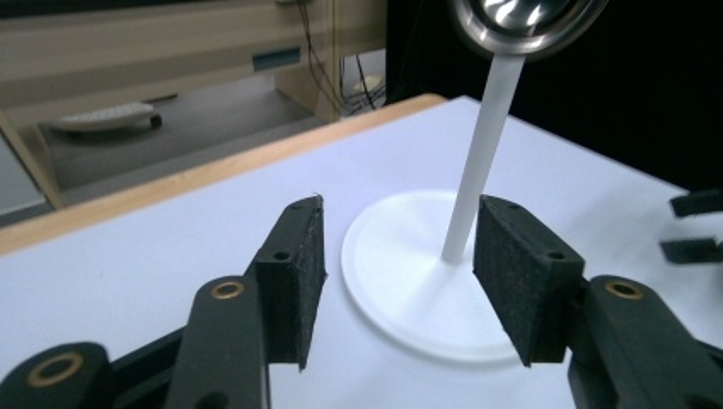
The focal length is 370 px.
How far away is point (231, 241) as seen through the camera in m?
0.37

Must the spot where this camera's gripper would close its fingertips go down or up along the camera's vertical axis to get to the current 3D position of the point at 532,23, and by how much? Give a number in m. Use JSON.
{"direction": "up", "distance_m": 0.107}

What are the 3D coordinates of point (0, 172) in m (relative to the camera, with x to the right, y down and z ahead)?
(-1.116, -0.099, 1.138)

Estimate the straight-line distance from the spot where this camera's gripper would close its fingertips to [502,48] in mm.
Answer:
153

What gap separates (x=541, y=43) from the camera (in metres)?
0.20

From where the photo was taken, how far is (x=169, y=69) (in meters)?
1.29

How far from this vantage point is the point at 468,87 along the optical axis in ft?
4.10

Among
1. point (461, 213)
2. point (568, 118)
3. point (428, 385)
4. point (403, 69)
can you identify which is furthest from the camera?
point (403, 69)

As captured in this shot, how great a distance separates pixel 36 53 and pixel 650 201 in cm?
149.2

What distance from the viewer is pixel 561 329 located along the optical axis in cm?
7.3

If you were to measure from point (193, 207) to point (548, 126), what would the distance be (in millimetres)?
1044

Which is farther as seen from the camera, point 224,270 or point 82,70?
point 82,70

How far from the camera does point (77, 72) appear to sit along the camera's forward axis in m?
1.14

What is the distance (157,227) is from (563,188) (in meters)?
0.48

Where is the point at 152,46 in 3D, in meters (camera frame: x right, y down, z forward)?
(-0.697, -0.527, 1.225)

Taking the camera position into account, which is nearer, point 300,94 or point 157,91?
point 157,91

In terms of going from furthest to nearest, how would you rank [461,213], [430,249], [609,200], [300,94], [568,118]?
1. [300,94]
2. [568,118]
3. [609,200]
4. [430,249]
5. [461,213]

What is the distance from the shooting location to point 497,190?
0.46 m

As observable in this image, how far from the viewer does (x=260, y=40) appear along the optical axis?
143.1 centimetres

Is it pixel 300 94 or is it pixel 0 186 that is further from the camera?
pixel 300 94

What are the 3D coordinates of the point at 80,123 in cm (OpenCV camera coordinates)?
(-121.0, -35.1, 158.2)

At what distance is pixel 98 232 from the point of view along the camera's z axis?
0.38 metres

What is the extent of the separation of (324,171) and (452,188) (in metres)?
0.16

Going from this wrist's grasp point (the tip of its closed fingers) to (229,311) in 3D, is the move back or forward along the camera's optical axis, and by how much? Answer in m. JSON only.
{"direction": "back", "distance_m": 0.052}

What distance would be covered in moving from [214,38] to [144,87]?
0.30 m

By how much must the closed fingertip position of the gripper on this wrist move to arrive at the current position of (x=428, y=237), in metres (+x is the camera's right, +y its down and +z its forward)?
(0.059, 0.026, 0.268)

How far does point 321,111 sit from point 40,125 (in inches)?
51.06
